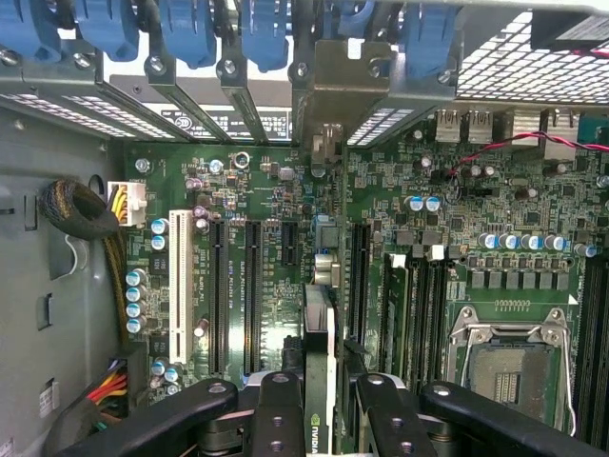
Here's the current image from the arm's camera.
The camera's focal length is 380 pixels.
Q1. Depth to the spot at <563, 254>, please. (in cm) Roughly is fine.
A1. 22

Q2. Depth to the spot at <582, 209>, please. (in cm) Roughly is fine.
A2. 22

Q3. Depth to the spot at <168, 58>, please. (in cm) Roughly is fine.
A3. 10

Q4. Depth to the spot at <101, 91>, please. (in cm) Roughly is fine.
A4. 11

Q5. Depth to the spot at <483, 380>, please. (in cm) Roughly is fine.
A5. 23

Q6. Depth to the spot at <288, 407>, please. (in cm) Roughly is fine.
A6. 9

